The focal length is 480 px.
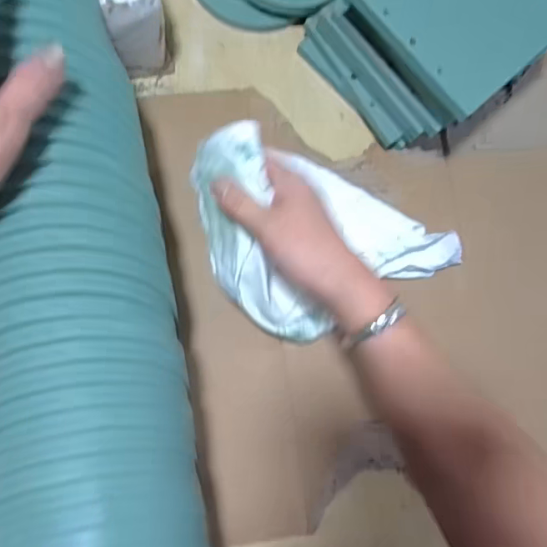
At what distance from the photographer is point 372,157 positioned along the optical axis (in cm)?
51.0

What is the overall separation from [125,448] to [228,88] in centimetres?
36.3

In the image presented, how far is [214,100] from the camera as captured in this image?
1.615ft

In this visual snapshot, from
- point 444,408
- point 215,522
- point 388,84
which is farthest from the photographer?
point 388,84

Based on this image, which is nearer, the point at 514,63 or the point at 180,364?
the point at 180,364

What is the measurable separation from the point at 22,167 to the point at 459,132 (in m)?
0.434

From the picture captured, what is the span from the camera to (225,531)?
16.36 inches

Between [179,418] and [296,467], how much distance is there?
0.585 feet

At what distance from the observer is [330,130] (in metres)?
0.515

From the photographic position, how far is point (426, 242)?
0.457 m

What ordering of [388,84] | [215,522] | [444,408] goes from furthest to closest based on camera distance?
[388,84] → [215,522] → [444,408]

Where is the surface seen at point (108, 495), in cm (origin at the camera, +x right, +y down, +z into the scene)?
(-10.0, 13.5, 27.3)

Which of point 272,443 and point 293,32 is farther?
point 293,32

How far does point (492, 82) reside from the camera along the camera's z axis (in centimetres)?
42.5

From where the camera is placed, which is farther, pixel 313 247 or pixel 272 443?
pixel 272 443

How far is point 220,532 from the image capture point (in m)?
0.415

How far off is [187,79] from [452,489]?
1.404 feet

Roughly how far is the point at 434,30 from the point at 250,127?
0.179 metres

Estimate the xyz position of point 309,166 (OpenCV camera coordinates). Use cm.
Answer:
(3.2, -9.8, 46.8)

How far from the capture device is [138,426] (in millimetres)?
287

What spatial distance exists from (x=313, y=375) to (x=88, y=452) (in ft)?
0.775

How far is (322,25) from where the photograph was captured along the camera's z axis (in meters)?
0.488

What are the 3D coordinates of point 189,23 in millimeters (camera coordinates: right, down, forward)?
(-88, -250, 504)
